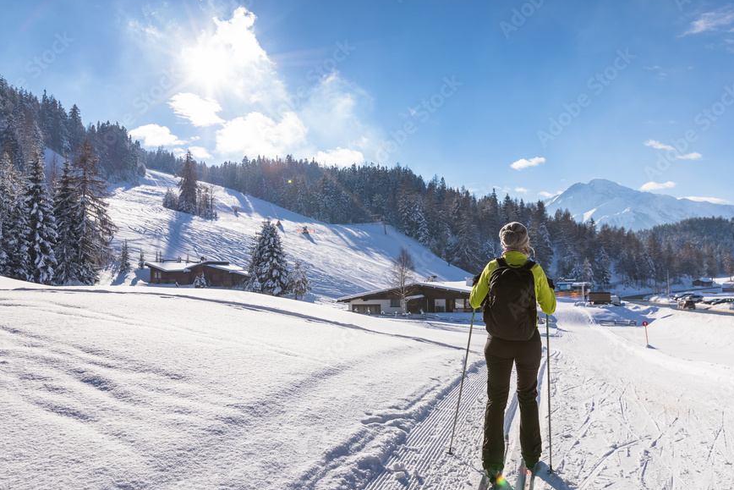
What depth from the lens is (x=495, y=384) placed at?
324 cm

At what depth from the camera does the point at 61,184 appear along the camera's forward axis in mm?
23629

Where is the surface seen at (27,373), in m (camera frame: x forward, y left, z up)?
(3.19, 3.18, -1.21)

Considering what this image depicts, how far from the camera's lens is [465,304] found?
1447 inches

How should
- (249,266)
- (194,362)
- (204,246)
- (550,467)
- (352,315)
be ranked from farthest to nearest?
(204,246) → (249,266) → (352,315) → (194,362) → (550,467)

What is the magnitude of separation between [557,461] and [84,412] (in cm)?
428

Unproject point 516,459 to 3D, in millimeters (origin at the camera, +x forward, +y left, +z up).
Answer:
(3448, -1448, -2098)

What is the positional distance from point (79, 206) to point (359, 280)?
35451mm

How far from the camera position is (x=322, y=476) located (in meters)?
2.79

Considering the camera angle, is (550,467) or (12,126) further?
(12,126)

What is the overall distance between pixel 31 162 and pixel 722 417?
1237 inches

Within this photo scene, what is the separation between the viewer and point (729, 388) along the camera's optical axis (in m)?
6.37

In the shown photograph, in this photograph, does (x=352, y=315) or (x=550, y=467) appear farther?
(x=352, y=315)

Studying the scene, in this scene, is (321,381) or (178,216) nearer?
(321,381)

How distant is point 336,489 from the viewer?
2702 mm

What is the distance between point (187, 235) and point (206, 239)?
403cm

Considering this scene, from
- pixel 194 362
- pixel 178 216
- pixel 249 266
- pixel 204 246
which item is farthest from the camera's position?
pixel 178 216

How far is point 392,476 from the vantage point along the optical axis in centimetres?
304

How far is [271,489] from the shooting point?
8.14 feet

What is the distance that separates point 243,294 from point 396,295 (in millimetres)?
28357

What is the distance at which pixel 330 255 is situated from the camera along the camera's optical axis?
200 ft

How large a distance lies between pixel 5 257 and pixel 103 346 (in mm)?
25138

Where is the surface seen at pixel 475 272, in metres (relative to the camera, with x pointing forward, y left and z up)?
(73.29, -21.95, -5.90)
